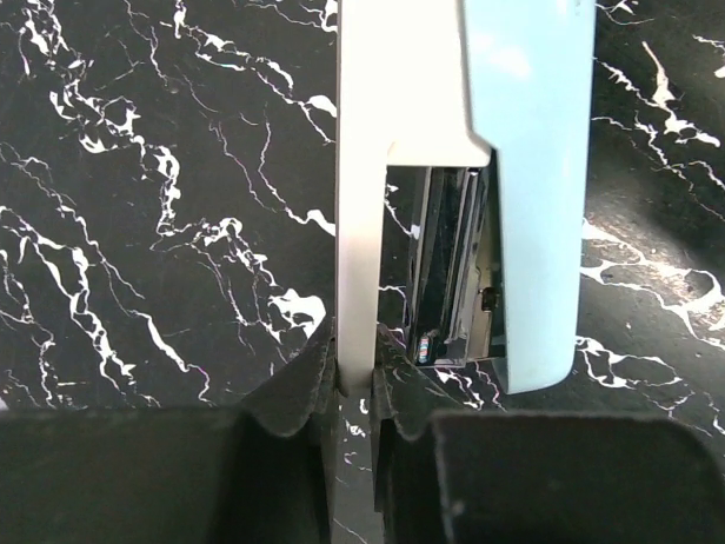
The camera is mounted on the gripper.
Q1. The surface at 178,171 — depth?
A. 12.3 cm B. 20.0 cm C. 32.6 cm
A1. C

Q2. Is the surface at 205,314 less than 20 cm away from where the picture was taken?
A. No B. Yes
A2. A

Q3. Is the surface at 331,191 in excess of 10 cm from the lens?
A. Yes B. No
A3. A

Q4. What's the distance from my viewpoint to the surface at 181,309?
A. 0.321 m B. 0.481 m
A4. A

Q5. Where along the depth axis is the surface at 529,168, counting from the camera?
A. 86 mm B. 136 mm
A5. A

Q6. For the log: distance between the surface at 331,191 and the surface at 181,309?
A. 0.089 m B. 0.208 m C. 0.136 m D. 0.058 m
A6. C

